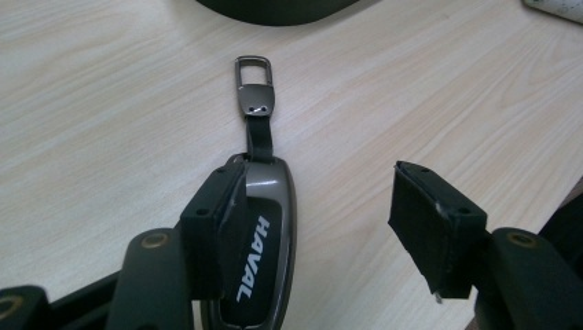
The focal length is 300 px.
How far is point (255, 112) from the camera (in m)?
0.159
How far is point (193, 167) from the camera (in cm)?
15.4
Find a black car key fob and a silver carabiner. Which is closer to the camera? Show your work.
Black car key fob: at (252, 305), depth ≈ 12.2 cm
Silver carabiner: at (256, 94), depth ≈ 16.5 cm
Compare the depths: 12.2 < 16.5
Closer: black car key fob
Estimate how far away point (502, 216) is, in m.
0.182
